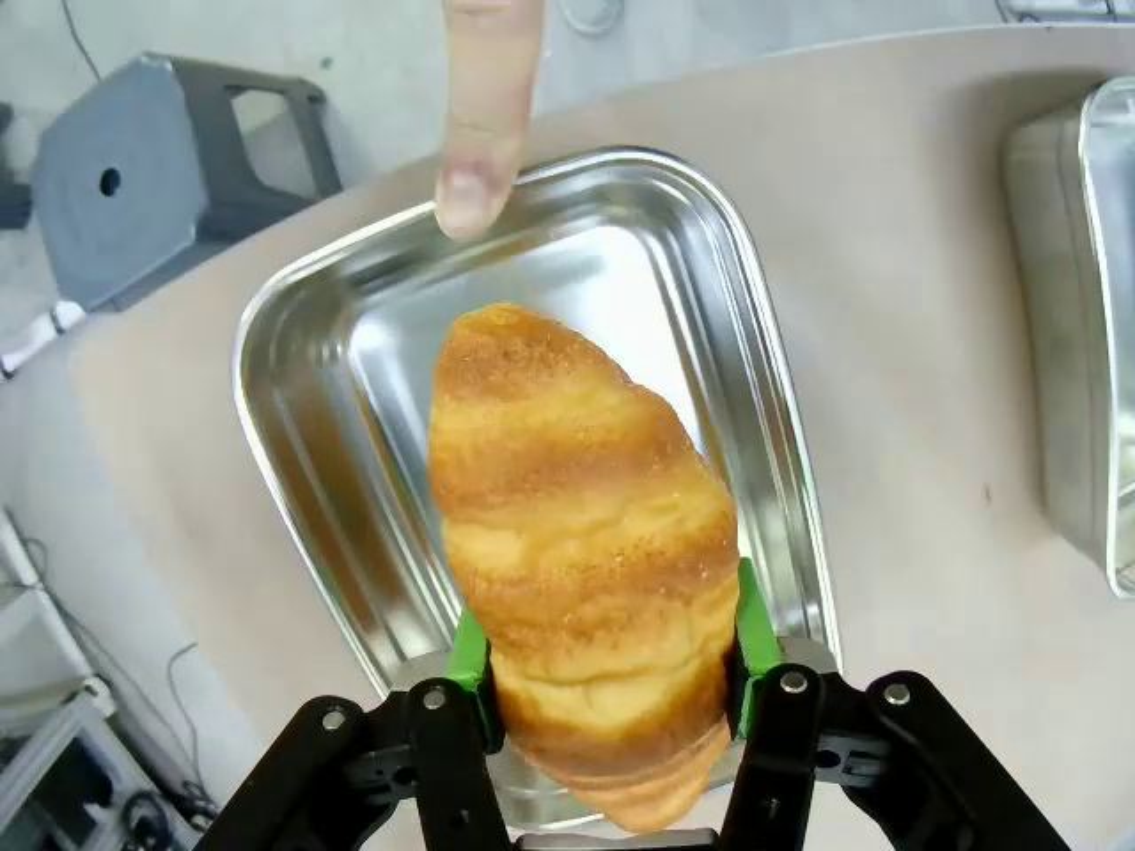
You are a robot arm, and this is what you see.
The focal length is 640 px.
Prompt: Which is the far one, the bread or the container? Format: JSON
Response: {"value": "container"}

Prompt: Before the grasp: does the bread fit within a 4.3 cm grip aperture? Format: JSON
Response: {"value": false}

